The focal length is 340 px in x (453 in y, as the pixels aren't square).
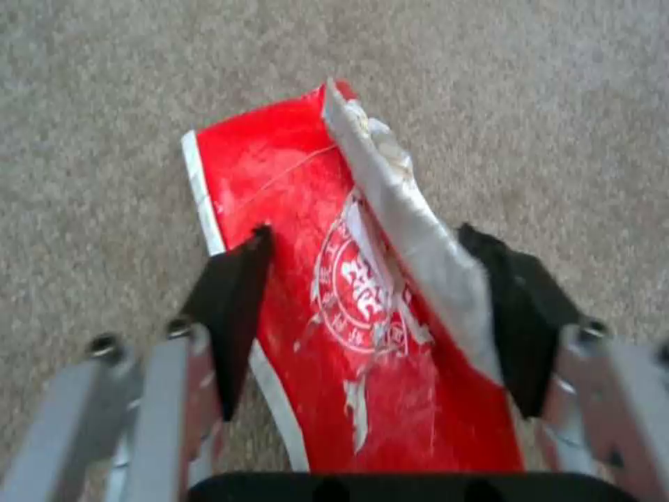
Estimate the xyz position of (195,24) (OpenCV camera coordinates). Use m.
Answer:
(-0.069, -0.085, 0.167)

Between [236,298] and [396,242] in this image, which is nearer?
[236,298]

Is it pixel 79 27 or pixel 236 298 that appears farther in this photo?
pixel 79 27

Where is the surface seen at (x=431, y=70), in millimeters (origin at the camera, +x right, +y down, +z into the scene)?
(53, -75, 185)

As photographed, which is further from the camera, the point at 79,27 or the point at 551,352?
the point at 79,27

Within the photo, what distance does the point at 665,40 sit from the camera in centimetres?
23.8

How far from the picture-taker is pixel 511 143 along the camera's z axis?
178mm

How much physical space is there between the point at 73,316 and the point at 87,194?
0.120 ft

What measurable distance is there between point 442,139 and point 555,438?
118 millimetres

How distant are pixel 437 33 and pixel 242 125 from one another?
5.07 inches

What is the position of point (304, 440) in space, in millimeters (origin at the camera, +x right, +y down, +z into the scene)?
(-9, 44, 107)

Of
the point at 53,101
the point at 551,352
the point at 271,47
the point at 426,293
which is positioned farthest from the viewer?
the point at 271,47

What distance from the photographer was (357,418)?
0.347 feet

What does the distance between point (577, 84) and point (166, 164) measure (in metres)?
0.23

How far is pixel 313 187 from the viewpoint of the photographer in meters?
0.12

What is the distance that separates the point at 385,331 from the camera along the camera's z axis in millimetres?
112

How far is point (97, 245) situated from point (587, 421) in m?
0.15

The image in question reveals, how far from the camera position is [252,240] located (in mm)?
110

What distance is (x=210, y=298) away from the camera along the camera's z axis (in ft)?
0.28

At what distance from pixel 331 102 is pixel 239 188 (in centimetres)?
4.2

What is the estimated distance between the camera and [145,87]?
149mm

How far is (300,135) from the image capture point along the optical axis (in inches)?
5.18

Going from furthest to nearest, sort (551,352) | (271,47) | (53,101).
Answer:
(271,47), (53,101), (551,352)
